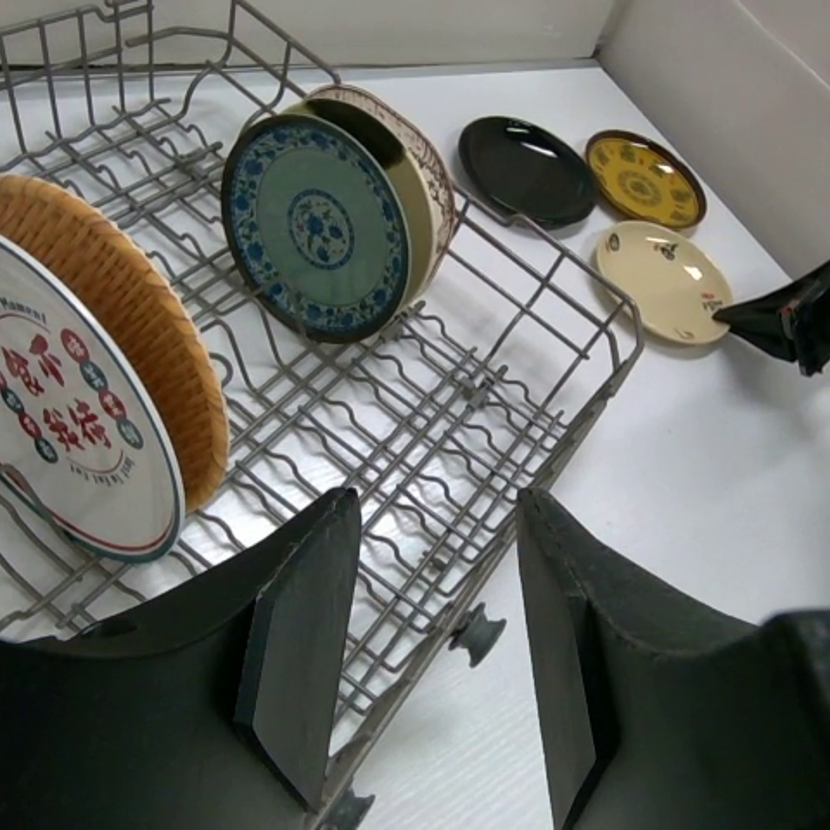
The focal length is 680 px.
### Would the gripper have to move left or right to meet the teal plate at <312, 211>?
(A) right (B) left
(B) left

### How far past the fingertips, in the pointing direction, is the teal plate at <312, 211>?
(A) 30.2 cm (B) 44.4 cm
(A) 30.2 cm

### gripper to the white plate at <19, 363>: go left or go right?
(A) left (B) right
(A) left

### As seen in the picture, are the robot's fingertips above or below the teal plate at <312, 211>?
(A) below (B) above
(A) below

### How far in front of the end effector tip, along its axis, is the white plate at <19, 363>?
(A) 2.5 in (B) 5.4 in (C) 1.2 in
(B) 5.4 in

